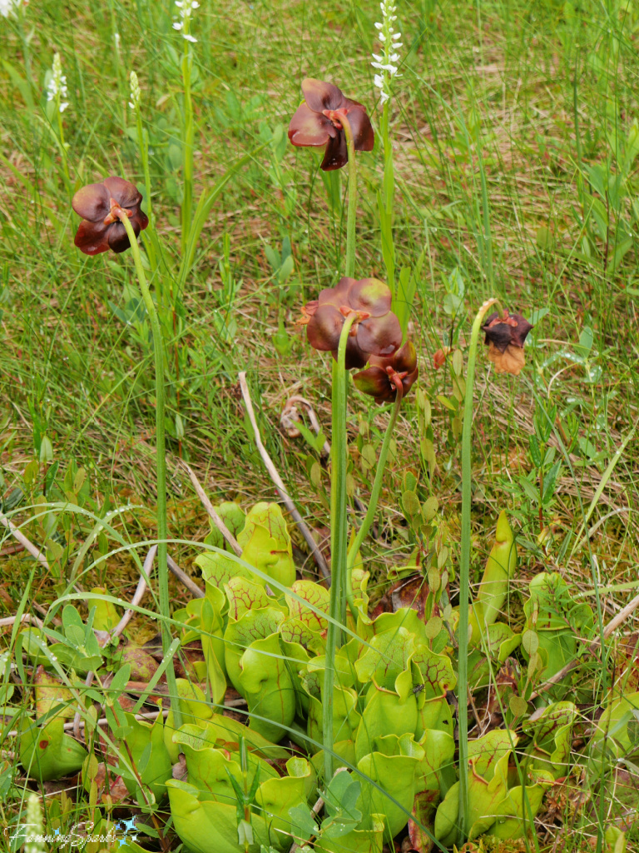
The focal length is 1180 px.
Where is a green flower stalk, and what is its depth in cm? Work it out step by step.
Location: (119, 236)
Edge pixels: (111, 181), (179, 722)
Size in pixels = √((179 - 111)² + (722 - 181)²) = 545 px
Real size ≈ 33.2 cm
Depth = focal length × real size / size in pixels = 1180 × 33.2 / 545 = 71.9 cm
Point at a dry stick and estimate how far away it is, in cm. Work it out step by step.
Location: (279, 481)
Edge pixels: (238, 374), (324, 576)
Size in pixels = √((324 - 238)² + (576 - 374)²) = 220 px
Real size ≈ 17.5 cm
Depth = focal length × real size / size in pixels = 1180 × 17.5 / 220 = 93.9 cm
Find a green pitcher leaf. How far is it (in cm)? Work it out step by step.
Location: (497, 571)
Edge pixels: (487, 625), (505, 512)
Size in pixels = √((505 - 487)² + (625 - 512)²) = 114 px
Real size ≈ 8.0 cm
Depth = focal length × real size / size in pixels = 1180 × 8.0 / 114 = 82.8 cm
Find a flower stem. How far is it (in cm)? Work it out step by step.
Location: (465, 572)
Edge pixels: (461, 841), (491, 299)
Size in pixels = √((491 - 461)² + (841 - 299)²) = 543 px
Real size ≈ 31.5 cm
Depth = focal length × real size / size in pixels = 1180 × 31.5 / 543 = 68.5 cm
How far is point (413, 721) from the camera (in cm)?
75.2
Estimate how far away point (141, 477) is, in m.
1.02
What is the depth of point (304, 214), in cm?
127.1
